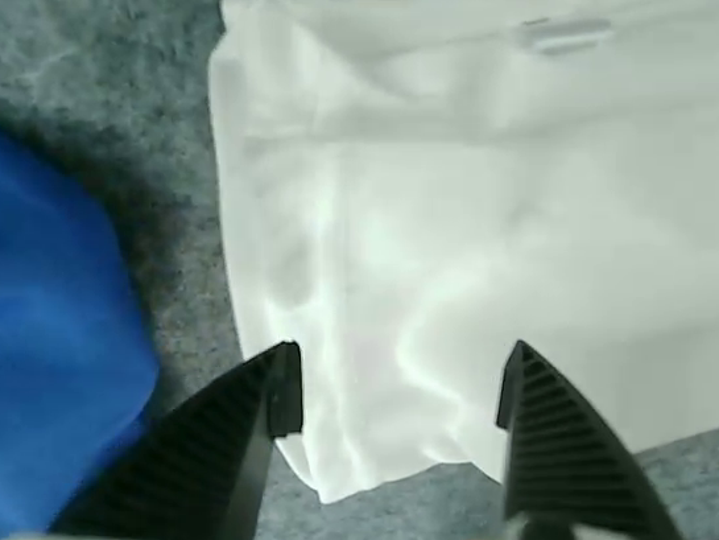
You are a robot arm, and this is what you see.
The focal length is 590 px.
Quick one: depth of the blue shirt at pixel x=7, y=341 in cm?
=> around 10.8cm
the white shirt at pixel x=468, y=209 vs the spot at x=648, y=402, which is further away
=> the spot at x=648, y=402
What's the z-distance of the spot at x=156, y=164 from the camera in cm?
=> around 12.0cm
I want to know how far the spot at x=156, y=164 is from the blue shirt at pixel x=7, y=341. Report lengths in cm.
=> around 4.4cm
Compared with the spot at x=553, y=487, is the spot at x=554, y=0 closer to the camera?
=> no
